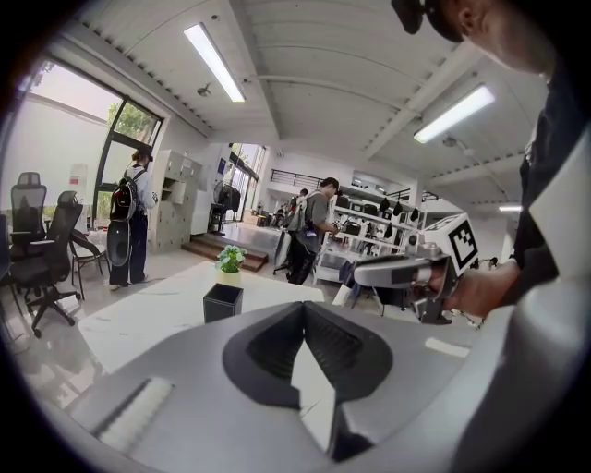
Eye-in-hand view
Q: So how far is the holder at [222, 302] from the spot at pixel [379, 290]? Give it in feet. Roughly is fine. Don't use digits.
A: One foot.
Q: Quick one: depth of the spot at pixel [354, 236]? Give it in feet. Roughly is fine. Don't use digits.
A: Eight feet.
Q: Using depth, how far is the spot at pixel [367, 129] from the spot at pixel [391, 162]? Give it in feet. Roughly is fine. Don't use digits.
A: Four feet.
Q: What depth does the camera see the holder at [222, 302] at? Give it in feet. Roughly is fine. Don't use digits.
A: One foot.
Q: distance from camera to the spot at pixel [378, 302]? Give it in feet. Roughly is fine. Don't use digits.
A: Seven feet.
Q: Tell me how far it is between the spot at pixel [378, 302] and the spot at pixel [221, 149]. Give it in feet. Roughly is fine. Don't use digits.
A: Eighteen feet.
